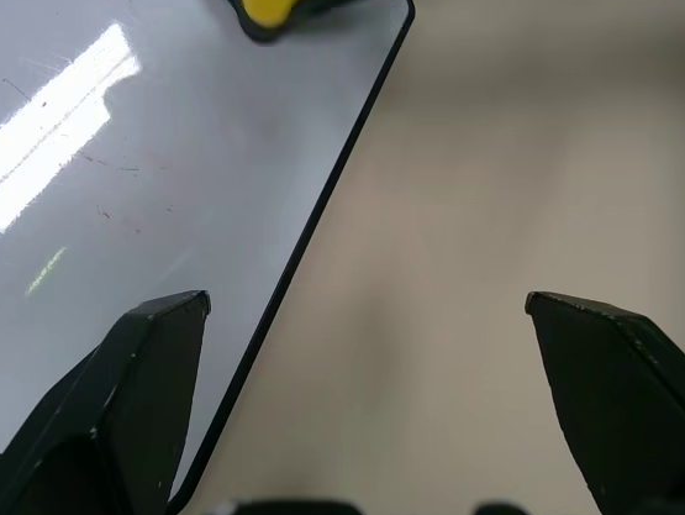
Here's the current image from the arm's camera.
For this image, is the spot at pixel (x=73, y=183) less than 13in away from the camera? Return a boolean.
True
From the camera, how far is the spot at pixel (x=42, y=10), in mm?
Around 142mm
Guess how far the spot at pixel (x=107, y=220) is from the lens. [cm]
Around 14cm
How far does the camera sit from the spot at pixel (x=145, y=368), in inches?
Around 3in
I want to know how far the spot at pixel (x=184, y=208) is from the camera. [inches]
Around 6in
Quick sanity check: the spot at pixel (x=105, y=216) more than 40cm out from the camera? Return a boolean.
False
